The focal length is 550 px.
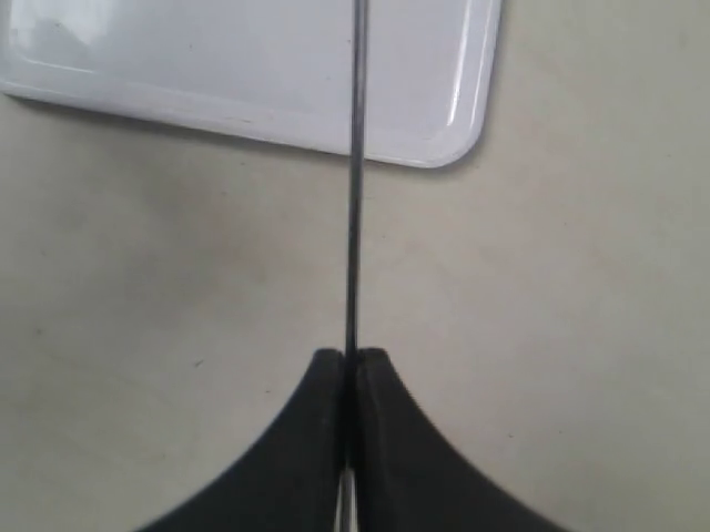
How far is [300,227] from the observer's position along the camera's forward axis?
0.295 meters

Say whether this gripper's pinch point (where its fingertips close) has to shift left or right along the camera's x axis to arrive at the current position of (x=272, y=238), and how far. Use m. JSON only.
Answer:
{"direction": "left", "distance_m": 0.043}

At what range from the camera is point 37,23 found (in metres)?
0.267

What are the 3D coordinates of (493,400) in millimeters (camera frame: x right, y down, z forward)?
(80, 90, 316)

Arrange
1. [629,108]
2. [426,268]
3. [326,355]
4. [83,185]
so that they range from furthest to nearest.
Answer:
1. [629,108]
2. [426,268]
3. [83,185]
4. [326,355]

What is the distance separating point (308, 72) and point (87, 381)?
195 mm

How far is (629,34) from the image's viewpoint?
0.328 m

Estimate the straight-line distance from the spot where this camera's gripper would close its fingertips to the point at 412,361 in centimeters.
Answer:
19.3

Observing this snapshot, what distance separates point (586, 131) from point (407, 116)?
109 mm

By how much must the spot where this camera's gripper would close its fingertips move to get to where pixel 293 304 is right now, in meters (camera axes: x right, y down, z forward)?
(-0.032, 0.001, 0.174)

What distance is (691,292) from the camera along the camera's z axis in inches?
13.33

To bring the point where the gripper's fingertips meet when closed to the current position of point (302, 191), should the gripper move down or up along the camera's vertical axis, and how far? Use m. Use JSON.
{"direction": "up", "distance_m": 0.060}

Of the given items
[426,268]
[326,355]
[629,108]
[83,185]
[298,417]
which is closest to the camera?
[298,417]

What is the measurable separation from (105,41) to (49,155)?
0.063m

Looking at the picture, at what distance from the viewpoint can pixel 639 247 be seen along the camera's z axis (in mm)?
332

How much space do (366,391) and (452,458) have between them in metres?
0.023

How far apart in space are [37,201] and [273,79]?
0.433 feet

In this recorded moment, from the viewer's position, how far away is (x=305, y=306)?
11.64 inches

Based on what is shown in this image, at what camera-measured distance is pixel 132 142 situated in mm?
279

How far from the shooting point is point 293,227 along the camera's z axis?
294mm

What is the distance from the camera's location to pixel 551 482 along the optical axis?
0.322 m

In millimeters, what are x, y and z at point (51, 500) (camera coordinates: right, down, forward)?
(-150, 128, 274)

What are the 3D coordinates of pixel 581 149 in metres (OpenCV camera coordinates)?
(0.135, -0.056, 0.324)

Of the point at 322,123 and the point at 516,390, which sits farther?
the point at 516,390

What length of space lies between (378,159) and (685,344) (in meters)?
0.222

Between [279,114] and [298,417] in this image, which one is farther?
[279,114]

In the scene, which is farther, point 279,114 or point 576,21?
point 576,21
